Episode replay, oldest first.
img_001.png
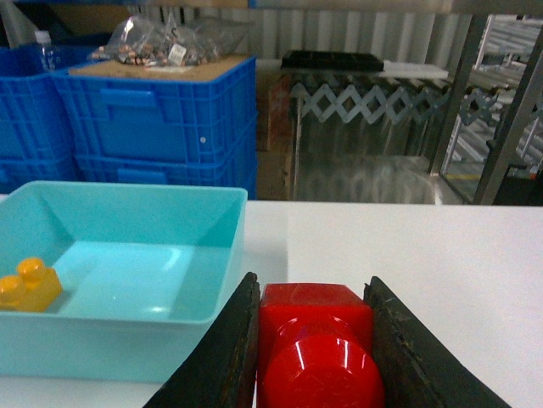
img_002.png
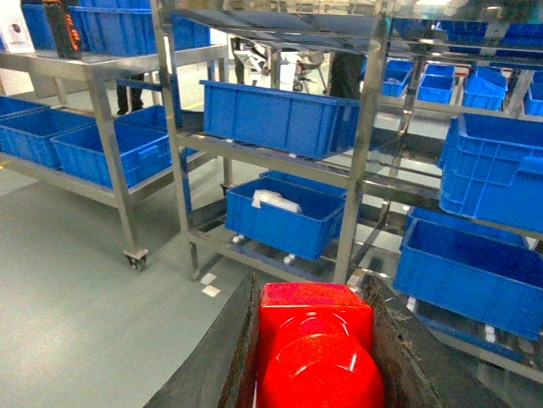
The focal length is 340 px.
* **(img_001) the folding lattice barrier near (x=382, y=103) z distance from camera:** 150.7 centimetres
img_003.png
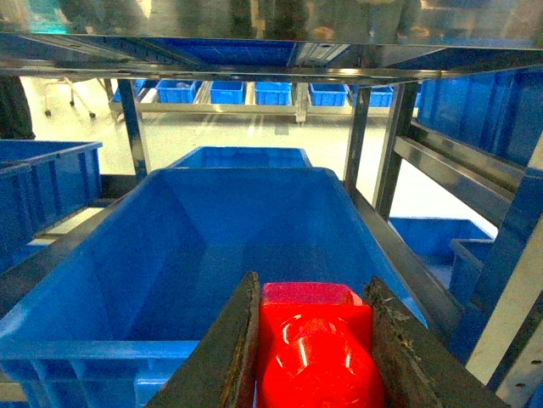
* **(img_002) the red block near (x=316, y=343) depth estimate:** 7.7 centimetres
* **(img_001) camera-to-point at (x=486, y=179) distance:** 101.2 centimetres
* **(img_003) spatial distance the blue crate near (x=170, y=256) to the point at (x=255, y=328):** 59.6 centimetres
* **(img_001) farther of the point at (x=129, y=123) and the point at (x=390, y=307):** the point at (x=129, y=123)
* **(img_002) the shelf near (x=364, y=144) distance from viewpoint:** 86.3 centimetres
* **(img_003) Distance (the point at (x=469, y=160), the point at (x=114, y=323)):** 67.8 centimetres
